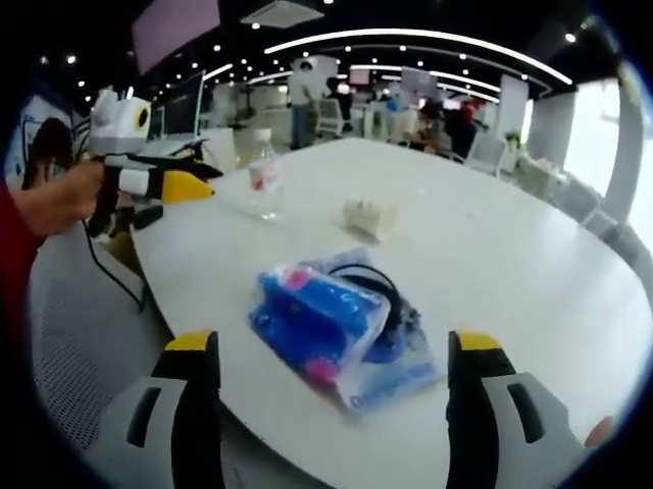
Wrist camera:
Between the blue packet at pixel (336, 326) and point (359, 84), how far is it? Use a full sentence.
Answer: Going straight from point (359, 84) to the blue packet at pixel (336, 326) covers 364.8 cm.
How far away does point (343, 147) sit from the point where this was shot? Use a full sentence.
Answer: Seen from the camera, point (343, 147) lies at a depth of 95.4 cm.
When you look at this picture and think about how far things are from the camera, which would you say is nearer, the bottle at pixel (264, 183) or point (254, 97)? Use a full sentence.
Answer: Between the bottle at pixel (264, 183) and point (254, 97), the one that comes first in depth is the bottle at pixel (264, 183).
